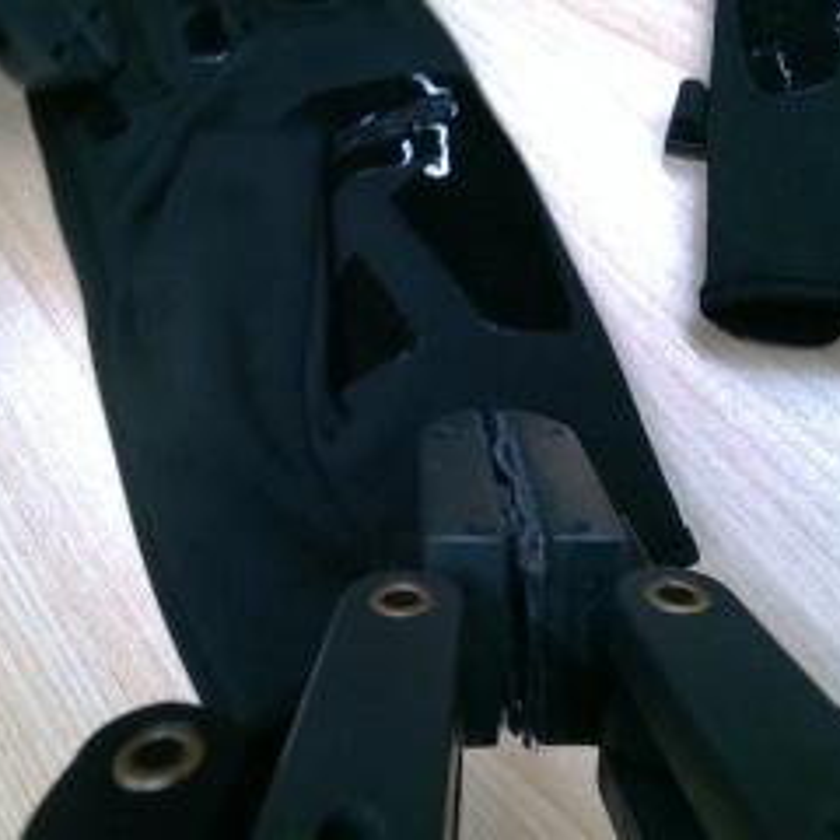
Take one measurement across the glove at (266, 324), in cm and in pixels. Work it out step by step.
Actual span ≈ 10.2 cm
Edges: (103, 383), (547, 223)
Span in pixels = √((547 - 103)² + (383 - 223)²) = 472 px
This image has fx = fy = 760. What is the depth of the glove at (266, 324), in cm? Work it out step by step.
Depth = focal length · actual span / span in pixels = 760 · 10.2 / 472 = 16.4 cm
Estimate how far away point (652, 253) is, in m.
0.156
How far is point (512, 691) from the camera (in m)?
0.081
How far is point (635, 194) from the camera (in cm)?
16.0
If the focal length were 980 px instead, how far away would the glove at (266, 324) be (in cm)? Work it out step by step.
Depth = focal length · actual span / span in pixels = 980 · 10.2 / 472 = 21.2 cm
